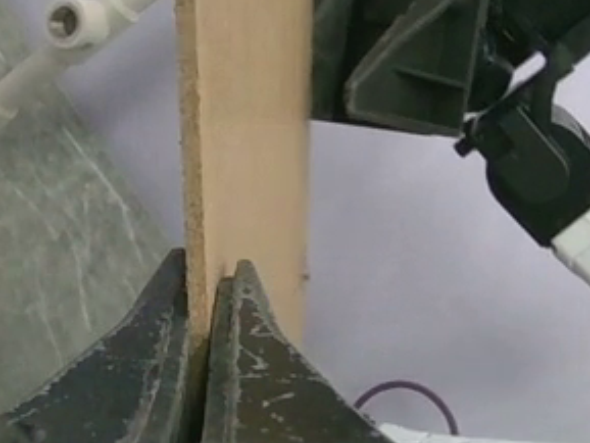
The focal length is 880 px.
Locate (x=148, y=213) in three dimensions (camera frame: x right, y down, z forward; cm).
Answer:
(-14.7, -0.9, 87.6)

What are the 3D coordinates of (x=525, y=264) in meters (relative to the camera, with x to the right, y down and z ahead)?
(0.216, 0.039, 0.844)

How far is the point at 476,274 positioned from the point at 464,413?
5.72 inches

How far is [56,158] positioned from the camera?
796mm

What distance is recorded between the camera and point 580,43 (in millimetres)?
478

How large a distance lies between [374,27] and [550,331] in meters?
0.507

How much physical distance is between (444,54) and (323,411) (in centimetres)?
33.8

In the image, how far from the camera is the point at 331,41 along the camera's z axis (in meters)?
0.406

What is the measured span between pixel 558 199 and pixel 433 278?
38.6cm

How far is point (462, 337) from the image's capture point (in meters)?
0.877

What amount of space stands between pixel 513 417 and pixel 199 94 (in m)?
0.831

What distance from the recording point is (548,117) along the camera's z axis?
1.588 ft

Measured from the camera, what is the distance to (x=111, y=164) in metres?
0.871

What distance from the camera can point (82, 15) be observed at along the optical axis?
0.612 meters

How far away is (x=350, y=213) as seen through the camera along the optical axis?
87.8 cm

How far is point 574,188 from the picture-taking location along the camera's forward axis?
489 millimetres

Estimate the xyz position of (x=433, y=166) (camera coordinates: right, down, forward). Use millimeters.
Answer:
(131, -53, 842)
